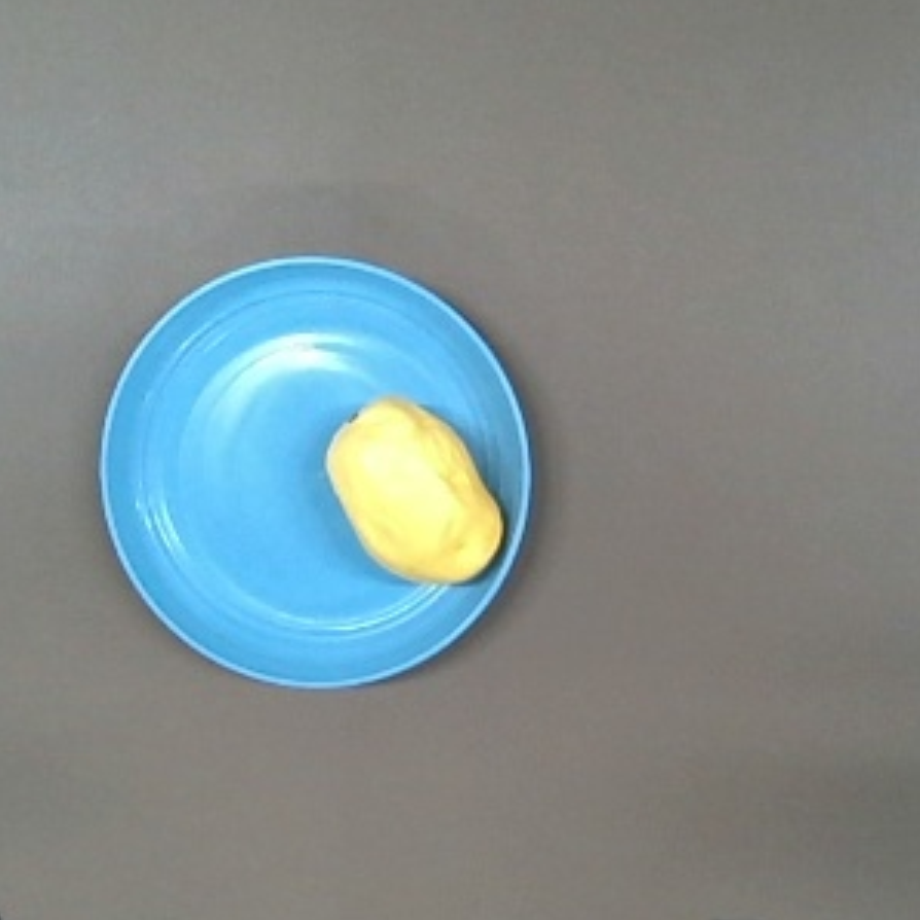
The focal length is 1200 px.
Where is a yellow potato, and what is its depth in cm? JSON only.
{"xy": [421, 507], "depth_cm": 52.1}
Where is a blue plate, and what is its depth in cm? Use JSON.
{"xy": [230, 405], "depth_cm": 56.3}
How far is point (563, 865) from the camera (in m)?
0.584
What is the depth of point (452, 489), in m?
0.522
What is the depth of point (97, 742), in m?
0.597
